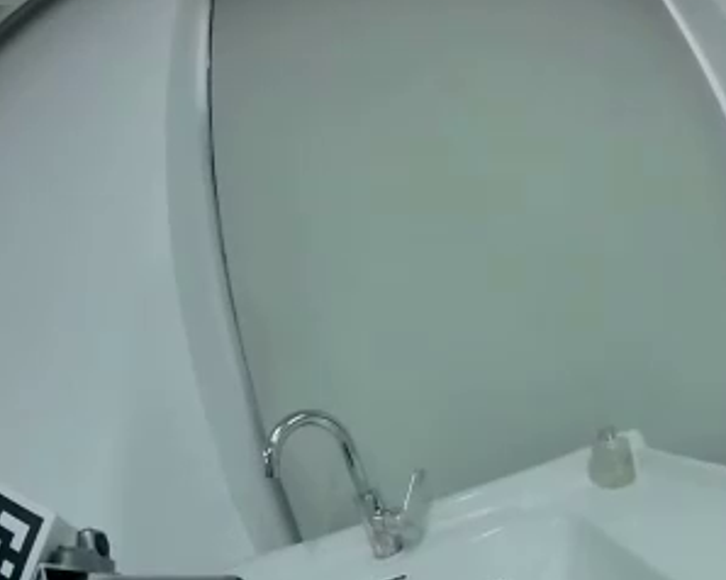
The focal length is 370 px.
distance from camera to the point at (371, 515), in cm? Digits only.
51.0

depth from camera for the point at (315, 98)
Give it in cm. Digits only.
100.0

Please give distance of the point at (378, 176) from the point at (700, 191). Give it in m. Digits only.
0.895

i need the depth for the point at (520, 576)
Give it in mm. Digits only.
393

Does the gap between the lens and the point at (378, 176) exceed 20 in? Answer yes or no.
yes

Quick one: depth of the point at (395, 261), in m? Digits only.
0.841

